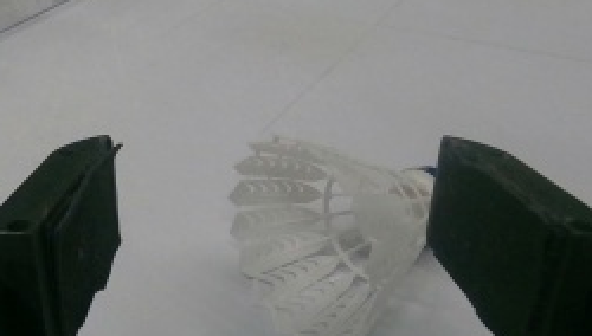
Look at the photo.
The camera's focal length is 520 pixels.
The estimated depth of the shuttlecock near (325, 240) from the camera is 19.1 cm.
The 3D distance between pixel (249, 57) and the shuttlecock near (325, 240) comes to 14.9 cm.
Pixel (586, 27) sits 31.9 cm from the camera.
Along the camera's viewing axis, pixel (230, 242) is 19.1 cm out.
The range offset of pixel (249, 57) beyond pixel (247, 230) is 11.9 cm.
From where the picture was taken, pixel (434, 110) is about 25.5 cm away.
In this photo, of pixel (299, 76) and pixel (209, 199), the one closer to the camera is pixel (209, 199).
